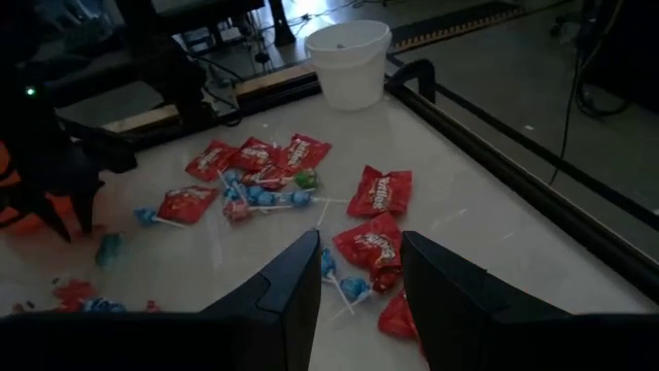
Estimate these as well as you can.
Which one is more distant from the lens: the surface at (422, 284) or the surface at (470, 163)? surface at (470, 163)
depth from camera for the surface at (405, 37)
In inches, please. 126.2
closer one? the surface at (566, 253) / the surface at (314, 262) surface at (314, 262)
